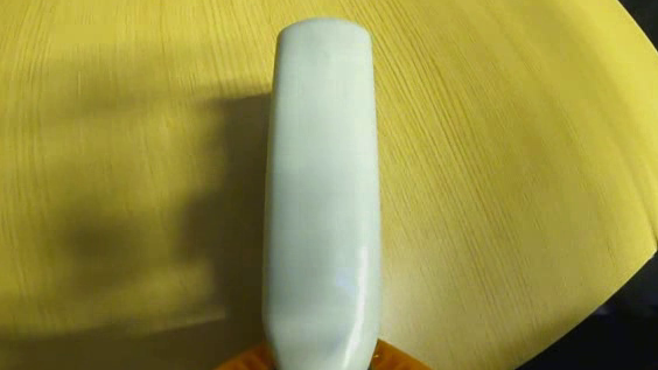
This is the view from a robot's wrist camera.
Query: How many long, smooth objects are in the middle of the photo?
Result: There is one.
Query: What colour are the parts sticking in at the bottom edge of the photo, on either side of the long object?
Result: Orange.
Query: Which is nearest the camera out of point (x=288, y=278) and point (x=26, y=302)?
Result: point (x=288, y=278)
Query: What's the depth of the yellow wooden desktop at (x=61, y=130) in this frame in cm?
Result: 16.4 centimeters
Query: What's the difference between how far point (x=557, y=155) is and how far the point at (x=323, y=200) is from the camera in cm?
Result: 14.3 centimeters
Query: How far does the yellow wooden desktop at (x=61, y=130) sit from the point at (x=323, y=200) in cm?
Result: 16.1 centimeters
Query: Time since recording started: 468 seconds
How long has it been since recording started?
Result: It has been 468 seconds since recording started.
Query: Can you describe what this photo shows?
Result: A long, smooth, pale object with rounded edges lies in the middle of the view, over a yellow wood-grain tabletop. Orange parts, probably the gripper's fingers, show on either side of its lower end. Shadows fall across the left side of the table, and the area beyond the table's edge on the right is dark.
